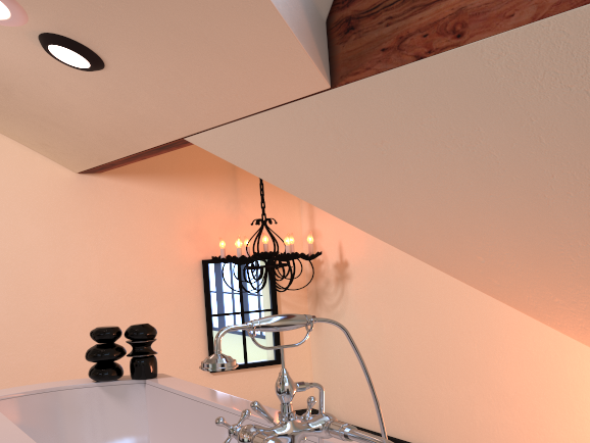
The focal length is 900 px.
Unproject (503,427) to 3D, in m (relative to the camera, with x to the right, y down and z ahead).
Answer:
(0.89, 0.88, 3.98)

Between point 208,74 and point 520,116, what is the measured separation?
1.04m

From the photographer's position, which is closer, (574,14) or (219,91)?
(574,14)

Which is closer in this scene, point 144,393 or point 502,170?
point 502,170

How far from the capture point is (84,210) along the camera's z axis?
474 centimetres

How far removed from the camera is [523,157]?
2.13 m

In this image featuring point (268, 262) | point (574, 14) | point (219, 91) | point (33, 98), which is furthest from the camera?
point (268, 262)

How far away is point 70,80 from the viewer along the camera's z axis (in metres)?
3.28

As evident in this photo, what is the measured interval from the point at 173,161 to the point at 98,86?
5.85 ft

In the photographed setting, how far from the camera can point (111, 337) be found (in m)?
3.33

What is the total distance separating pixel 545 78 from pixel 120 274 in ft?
10.9

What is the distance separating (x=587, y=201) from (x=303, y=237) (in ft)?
11.0

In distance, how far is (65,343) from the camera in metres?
4.67

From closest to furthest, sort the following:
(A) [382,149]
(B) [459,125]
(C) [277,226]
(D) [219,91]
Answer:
(B) [459,125] → (A) [382,149] → (D) [219,91] → (C) [277,226]

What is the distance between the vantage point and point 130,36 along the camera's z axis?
2.67m

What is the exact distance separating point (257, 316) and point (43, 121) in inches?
71.4

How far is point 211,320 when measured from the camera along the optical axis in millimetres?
5047

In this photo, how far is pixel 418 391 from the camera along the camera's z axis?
4.49 meters

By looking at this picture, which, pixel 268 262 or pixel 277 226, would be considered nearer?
pixel 268 262

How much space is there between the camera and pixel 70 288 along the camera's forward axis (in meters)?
4.69

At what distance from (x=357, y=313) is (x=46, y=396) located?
2084 millimetres

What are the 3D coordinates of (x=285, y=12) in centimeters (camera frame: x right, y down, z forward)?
(-2, -51, 222)

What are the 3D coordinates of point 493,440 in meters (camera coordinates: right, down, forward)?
(0.86, 0.96, 4.05)
